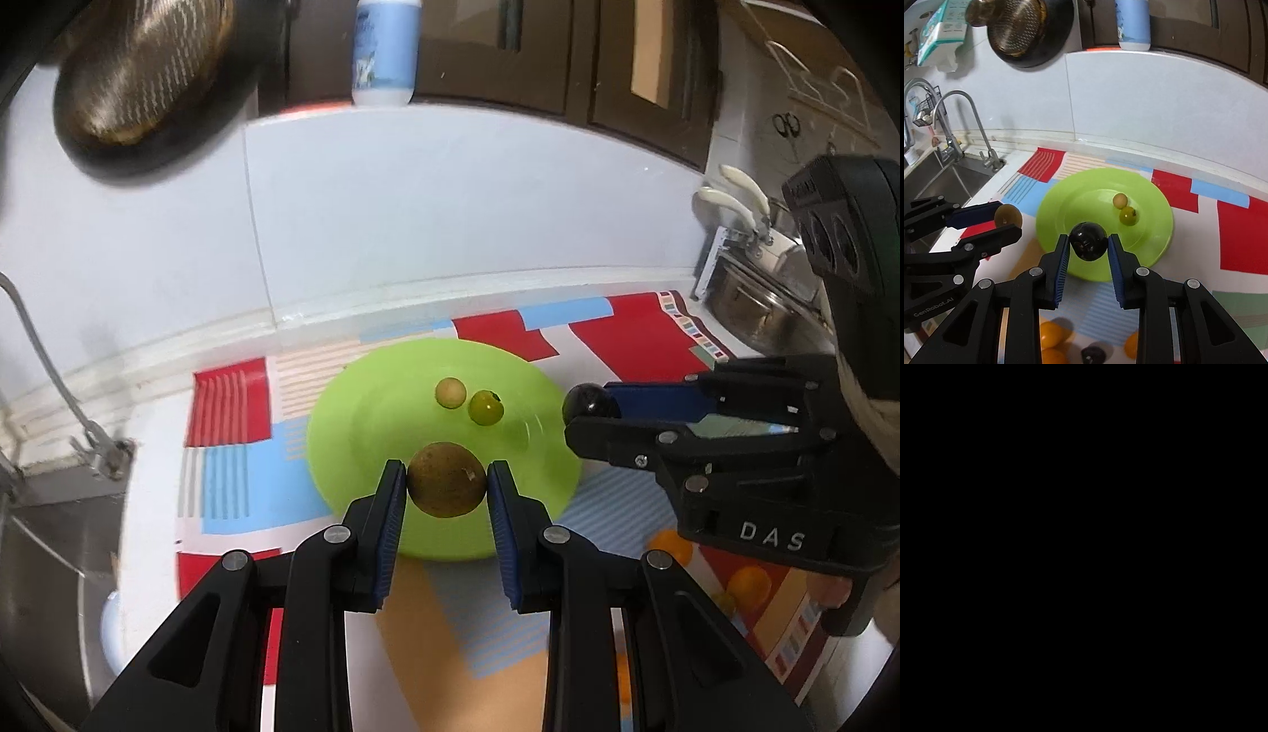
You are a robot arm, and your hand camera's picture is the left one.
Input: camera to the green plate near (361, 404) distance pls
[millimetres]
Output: 287
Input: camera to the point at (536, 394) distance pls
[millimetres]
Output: 303
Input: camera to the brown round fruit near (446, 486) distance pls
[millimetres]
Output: 105
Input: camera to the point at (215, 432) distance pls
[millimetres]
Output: 255
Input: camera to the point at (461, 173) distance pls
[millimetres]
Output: 291
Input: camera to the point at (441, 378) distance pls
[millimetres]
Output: 321
